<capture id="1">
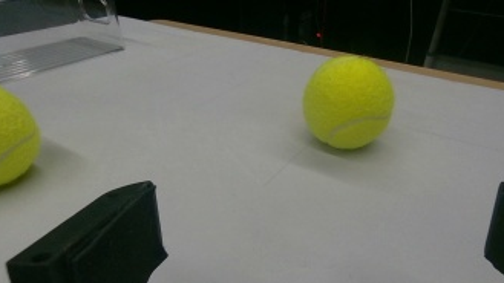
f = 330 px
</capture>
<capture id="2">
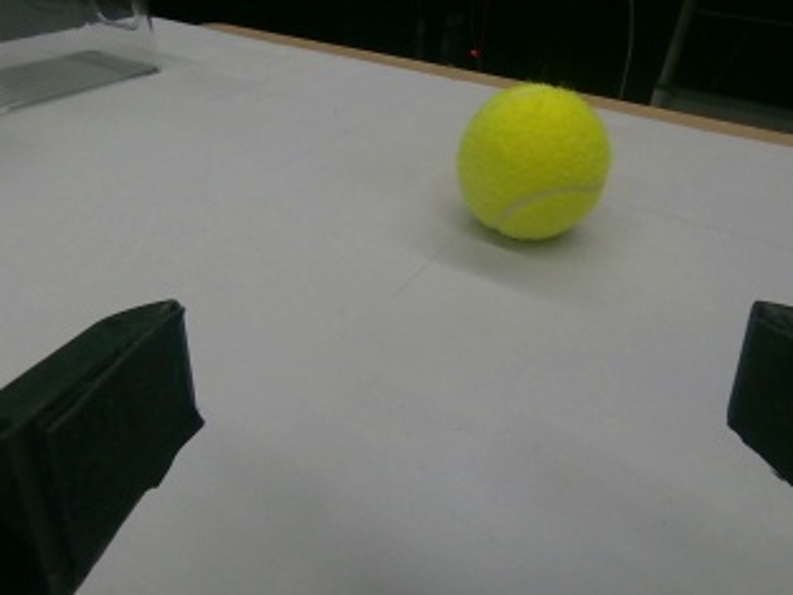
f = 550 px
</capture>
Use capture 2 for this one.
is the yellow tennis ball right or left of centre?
right

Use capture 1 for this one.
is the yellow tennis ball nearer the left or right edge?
right

